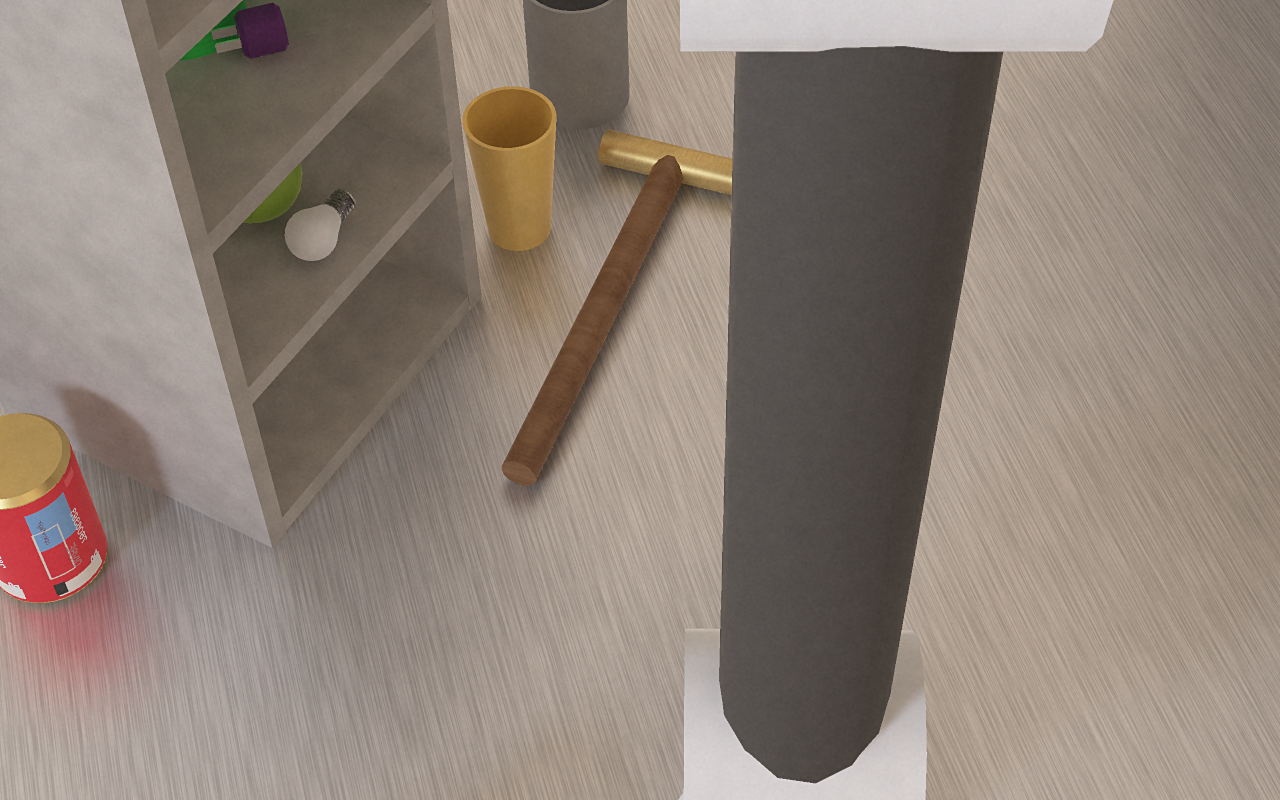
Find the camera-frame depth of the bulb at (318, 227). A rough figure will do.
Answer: 4 feet
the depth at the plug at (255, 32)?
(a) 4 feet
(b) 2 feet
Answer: (a) 4 feet
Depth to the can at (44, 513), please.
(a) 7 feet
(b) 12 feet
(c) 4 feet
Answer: (c) 4 feet
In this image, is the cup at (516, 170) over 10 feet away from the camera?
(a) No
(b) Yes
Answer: (a) No
